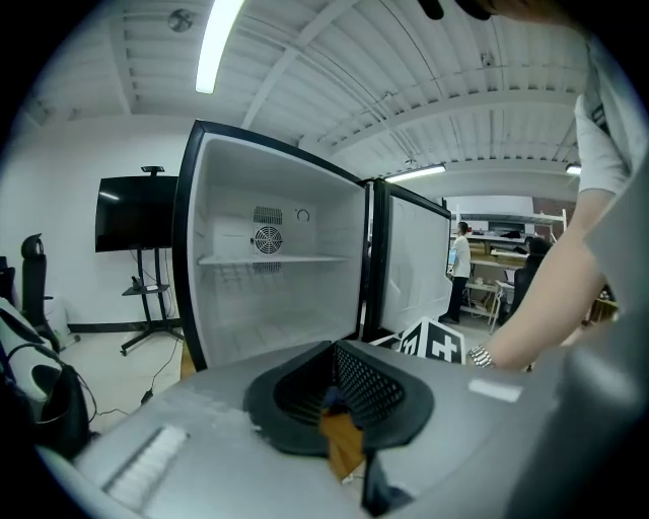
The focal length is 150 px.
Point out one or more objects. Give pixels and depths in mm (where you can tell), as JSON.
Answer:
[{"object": "stand", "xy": [143, 292]}, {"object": "open fridge", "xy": [275, 295], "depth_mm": 479}]

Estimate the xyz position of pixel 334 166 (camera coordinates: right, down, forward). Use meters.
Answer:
(0.010, -0.222, 0.315)

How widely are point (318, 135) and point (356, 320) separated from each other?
9.377 feet

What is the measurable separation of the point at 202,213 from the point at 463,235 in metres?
3.08

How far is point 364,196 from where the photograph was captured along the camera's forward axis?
0.39 meters

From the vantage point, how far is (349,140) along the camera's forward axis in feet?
6.98

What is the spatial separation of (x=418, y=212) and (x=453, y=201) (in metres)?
3.57

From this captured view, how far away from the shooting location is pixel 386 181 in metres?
0.36

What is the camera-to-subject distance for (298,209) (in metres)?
0.50

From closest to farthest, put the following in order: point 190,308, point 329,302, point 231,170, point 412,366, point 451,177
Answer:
point 412,366 → point 190,308 → point 231,170 → point 329,302 → point 451,177

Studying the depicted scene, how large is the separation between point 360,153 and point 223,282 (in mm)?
3088

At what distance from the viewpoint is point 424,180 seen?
283.0 cm

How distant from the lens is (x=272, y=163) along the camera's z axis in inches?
10.10

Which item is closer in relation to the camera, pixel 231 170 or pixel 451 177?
pixel 231 170

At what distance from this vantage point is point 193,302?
6.89 inches

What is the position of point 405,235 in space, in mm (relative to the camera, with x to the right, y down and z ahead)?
(223, -83, 423)

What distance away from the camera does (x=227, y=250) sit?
1.212 feet

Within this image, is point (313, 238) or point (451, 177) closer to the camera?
point (313, 238)
